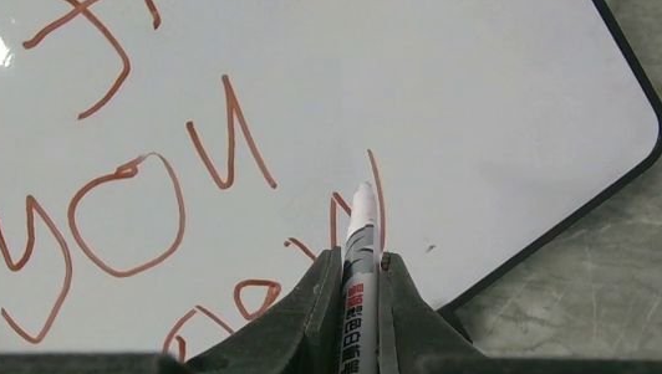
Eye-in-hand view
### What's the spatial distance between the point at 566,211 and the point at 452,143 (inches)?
3.2 in

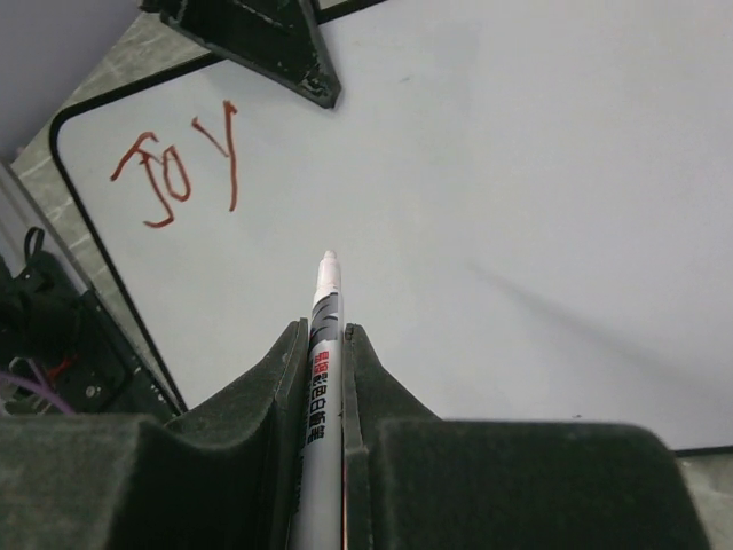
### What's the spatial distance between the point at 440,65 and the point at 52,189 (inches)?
20.8 in

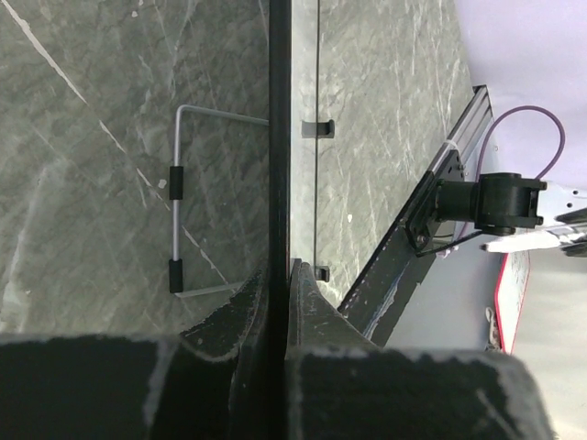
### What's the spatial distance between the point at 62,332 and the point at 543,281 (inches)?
54.5 in

